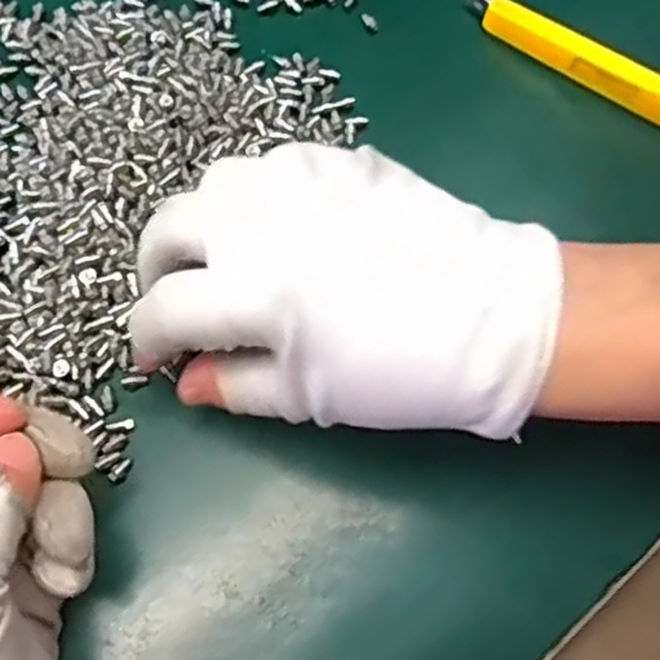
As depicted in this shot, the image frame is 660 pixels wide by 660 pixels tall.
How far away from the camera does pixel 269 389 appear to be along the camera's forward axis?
0.24m

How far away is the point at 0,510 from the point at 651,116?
30.5cm

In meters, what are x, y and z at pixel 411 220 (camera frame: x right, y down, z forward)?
(0.024, -0.032, 0.232)

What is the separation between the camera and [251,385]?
24.4 cm

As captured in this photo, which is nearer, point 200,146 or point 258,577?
point 258,577

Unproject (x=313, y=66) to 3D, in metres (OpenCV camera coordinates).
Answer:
(-0.008, -0.119, 0.350)

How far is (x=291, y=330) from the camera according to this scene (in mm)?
216

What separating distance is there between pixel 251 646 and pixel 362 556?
0.05 m

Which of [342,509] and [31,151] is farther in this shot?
[31,151]

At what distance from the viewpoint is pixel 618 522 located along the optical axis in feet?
0.94

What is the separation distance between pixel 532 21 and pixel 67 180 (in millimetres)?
215

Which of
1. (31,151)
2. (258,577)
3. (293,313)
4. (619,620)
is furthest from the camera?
(619,620)

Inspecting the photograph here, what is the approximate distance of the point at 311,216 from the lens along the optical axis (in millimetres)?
225

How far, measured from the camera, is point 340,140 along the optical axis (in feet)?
1.11

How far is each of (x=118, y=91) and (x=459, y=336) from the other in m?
0.20

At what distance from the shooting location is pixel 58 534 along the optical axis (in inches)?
8.51

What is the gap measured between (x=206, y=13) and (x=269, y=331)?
205 millimetres

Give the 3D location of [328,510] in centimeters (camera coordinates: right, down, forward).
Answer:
(-0.1, 6.5, 28.3)

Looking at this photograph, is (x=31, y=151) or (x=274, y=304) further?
(x=31, y=151)

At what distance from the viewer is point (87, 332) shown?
0.29 m

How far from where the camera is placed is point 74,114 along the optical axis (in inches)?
12.79

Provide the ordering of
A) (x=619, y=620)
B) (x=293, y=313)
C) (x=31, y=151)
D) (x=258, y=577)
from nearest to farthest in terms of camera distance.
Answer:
(x=293, y=313) → (x=258, y=577) → (x=31, y=151) → (x=619, y=620)

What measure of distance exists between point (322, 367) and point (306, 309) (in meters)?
0.02
